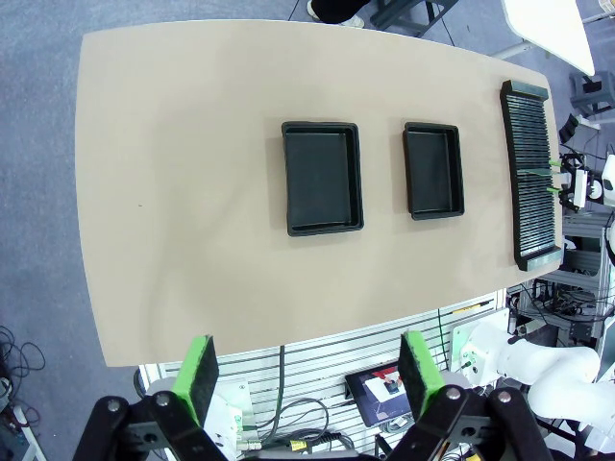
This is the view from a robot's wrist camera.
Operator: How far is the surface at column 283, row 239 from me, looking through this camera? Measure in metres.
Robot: about 0.595 metres
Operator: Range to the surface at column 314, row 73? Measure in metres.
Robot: about 0.583 metres
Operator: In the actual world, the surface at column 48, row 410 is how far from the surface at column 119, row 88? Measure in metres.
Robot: about 1.655 metres
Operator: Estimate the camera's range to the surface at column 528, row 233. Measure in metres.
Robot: about 0.768 metres
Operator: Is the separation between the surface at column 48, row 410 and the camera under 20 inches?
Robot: no
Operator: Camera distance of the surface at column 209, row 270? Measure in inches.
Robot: about 22.1 inches
